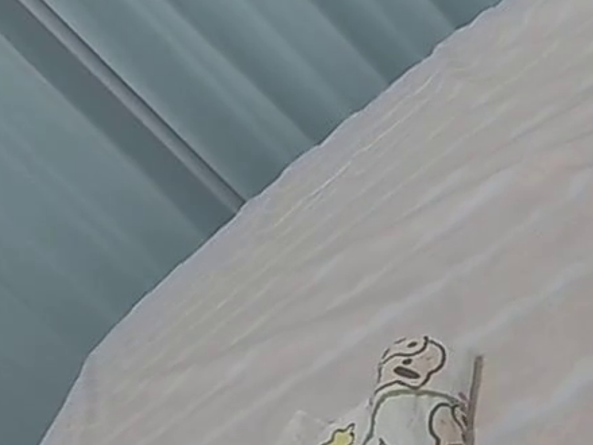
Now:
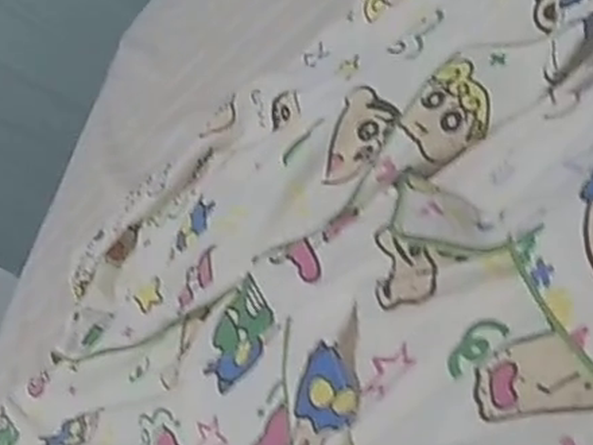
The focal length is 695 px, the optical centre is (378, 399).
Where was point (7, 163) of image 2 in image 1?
out of view
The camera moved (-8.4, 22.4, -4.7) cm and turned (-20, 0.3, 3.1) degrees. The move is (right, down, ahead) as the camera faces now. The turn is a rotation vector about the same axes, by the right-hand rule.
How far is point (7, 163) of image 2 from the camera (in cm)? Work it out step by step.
Match in image 1: out of view, so can't triangulate
Depth by eye: about 200.7 cm
